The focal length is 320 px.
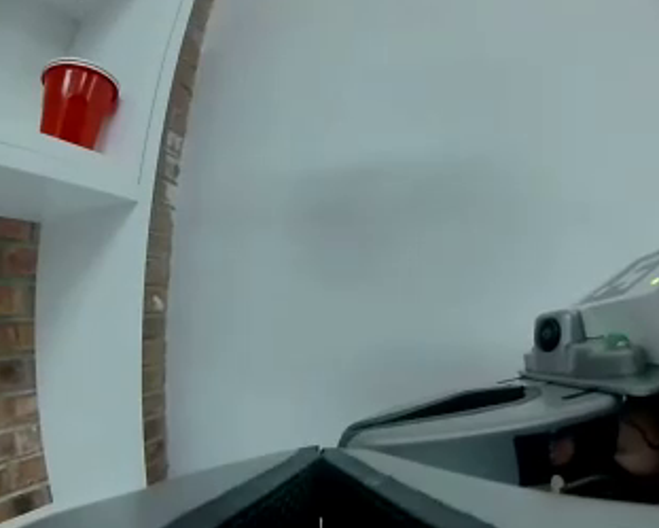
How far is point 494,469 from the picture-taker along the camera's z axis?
0.295 feet

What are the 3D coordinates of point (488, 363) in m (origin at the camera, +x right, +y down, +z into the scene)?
(0.242, 0.147, 0.440)

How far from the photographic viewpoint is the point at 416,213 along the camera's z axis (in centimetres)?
50.1

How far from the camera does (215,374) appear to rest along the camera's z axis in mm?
605

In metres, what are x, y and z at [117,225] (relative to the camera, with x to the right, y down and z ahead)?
(-0.199, -0.040, 0.270)

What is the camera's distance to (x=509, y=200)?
0.45 m

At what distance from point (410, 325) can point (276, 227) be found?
0.969 ft

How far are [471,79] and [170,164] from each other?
2.053 ft

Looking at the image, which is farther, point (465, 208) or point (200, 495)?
point (465, 208)

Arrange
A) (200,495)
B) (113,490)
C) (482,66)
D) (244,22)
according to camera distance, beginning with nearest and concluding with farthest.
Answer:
1. (200,495)
2. (113,490)
3. (482,66)
4. (244,22)

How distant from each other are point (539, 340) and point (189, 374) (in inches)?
26.10

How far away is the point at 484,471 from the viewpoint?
0.09m

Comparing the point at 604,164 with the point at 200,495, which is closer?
the point at 200,495

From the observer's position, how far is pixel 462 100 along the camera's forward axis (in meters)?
0.49

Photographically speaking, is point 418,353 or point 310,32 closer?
point 418,353

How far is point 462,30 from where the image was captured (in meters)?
0.50

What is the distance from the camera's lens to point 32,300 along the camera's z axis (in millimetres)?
396

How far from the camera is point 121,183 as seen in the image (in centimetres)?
24.5

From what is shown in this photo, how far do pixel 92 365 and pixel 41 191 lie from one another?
17.8 centimetres

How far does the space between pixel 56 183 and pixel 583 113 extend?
2.210ft

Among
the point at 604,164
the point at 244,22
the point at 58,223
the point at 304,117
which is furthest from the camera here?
the point at 244,22

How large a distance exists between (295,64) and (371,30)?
0.544 ft

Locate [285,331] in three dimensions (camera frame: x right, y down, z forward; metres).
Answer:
(-0.080, 0.121, 0.559)
